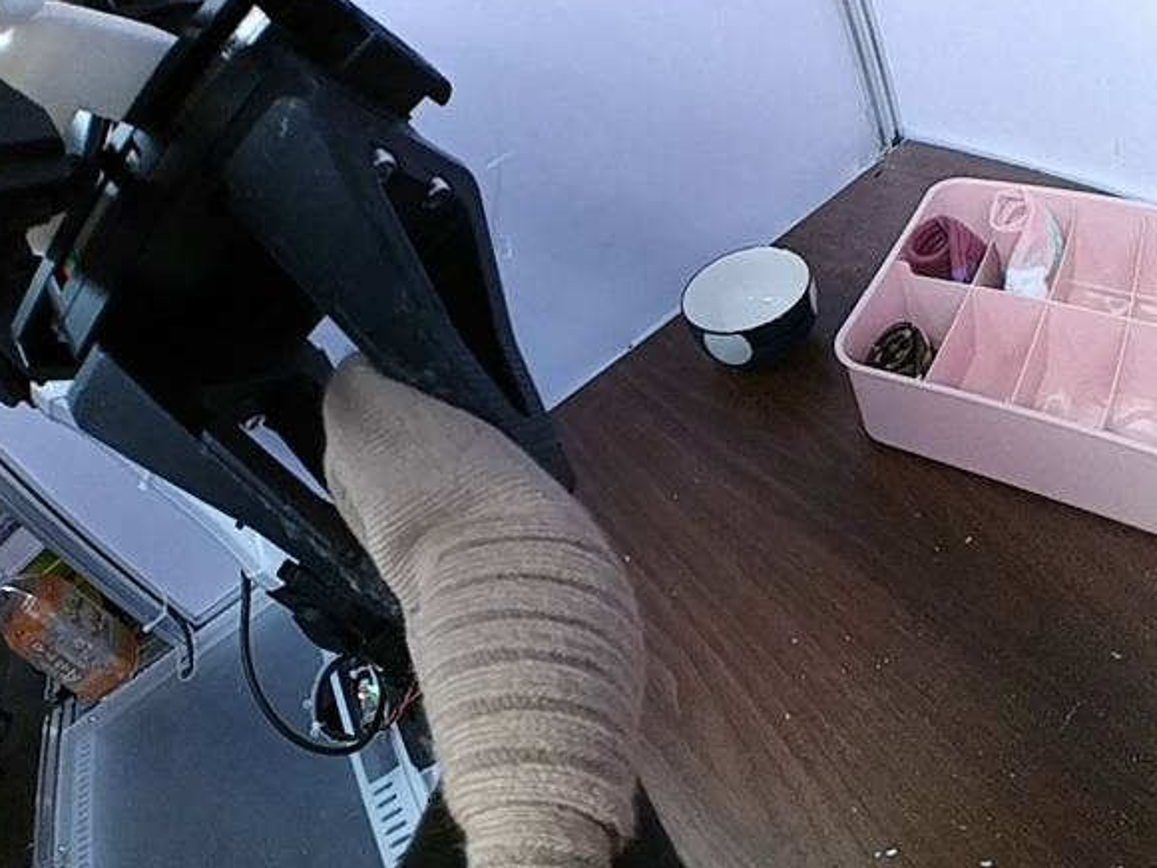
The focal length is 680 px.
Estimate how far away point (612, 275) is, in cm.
68.5
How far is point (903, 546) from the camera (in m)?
0.371
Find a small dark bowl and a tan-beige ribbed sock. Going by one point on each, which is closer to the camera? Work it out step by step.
Small dark bowl: pixel (747, 307), depth: about 51.3 cm
Tan-beige ribbed sock: pixel (508, 582), depth: about 7.7 cm
Compare the depths: 7.7 < 51.3
Answer: tan-beige ribbed sock
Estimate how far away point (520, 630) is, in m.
0.071
